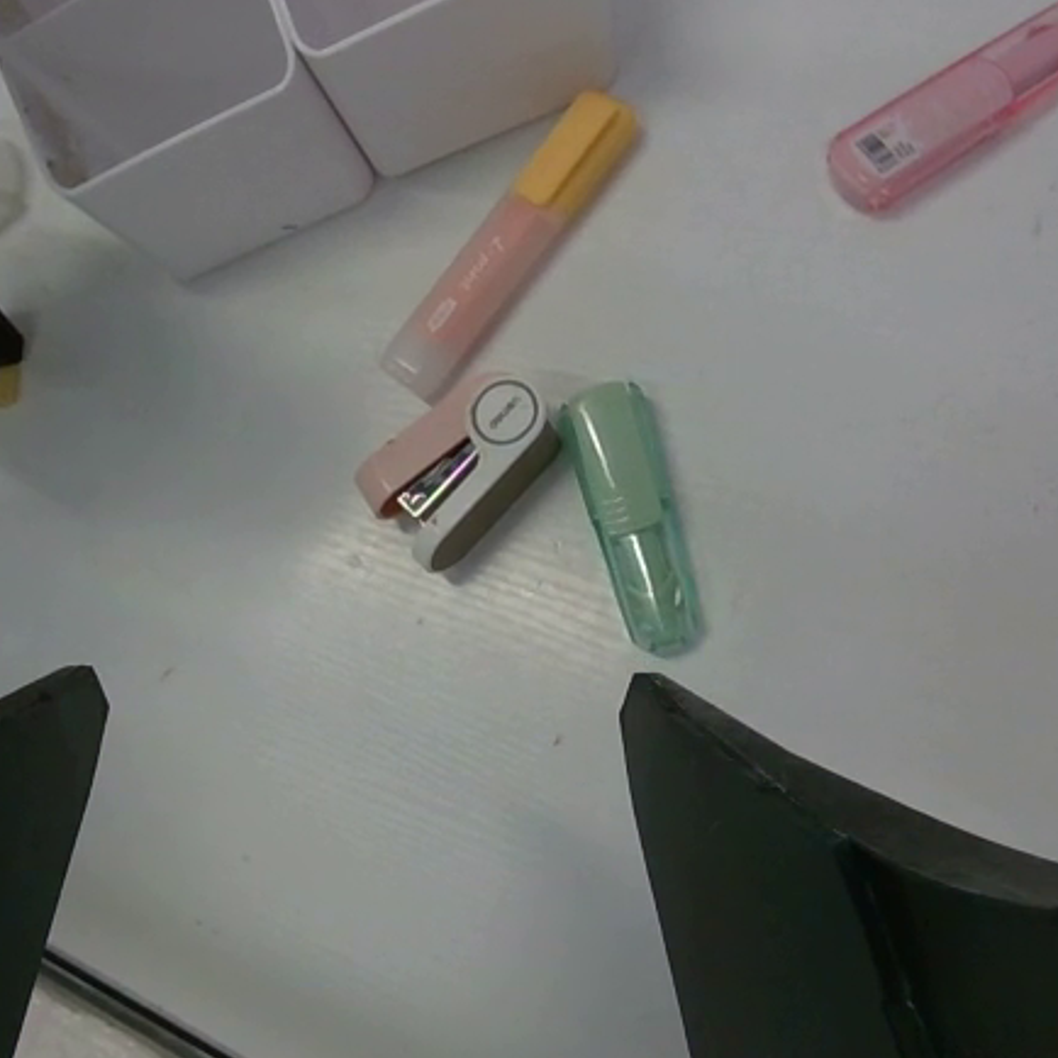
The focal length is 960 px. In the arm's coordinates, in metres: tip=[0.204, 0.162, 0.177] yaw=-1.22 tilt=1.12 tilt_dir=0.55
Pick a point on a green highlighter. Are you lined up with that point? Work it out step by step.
Green highlighter: at (608, 430)
Spot straight below the gripper: (576, 732)
Offset right in the image ≈ 0.015 m
Offset up in the image ≈ 0.091 m
Image right, in the arm's axes = (cos(yaw), sin(yaw)) = (cos(-1.22), sin(-1.22)) = (0.344, -0.939)
Image up, in the arm's axes = (-sin(yaw), cos(yaw)) = (0.939, 0.344)
Move = offset right × image right + offset up × image up = 0.015 × (0.344, -0.939) + 0.091 × (0.939, 0.344) = (0.091, 0.017) m
New position = tip + move = (0.204, 0.162) + (0.091, 0.017) = (0.295, 0.179) m
Length of the move = √(0.091² + 0.017²) = 0.093 m
Lined up (within 0.02 m)? 0.093 ≥ 0.02, so no
